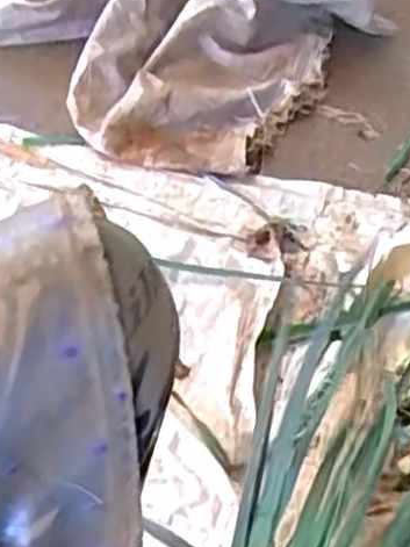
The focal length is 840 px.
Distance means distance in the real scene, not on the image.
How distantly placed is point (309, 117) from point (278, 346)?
333 millimetres

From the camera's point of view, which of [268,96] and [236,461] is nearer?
[236,461]

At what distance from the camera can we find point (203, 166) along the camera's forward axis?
3.195 feet

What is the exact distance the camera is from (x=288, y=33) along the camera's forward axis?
3.506 feet

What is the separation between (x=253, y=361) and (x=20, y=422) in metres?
0.489

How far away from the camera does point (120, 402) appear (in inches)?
14.26

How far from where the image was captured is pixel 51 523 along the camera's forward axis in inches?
14.60

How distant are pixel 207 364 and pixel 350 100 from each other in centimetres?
44.3

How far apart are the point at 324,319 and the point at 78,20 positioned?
51.7 cm

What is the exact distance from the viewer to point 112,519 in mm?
386

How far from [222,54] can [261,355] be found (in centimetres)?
42.5

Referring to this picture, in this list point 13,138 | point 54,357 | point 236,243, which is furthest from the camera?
point 13,138

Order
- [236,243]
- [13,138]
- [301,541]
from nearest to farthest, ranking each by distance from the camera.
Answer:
[301,541] → [236,243] → [13,138]

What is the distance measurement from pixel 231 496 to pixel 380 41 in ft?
2.181

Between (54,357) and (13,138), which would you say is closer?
(54,357)

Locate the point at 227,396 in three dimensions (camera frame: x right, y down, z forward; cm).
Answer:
(2.0, 11.2, 76.3)

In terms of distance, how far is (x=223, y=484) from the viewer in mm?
700

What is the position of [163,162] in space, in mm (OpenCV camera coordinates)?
(-49, -130, 974)

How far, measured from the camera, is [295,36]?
1.066 meters

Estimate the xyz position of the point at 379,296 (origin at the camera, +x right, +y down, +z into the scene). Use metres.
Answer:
(0.175, 0.023, 0.856)

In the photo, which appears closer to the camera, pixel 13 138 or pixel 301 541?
pixel 301 541

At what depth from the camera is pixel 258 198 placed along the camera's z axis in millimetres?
970

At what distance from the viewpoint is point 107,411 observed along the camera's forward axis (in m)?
0.362
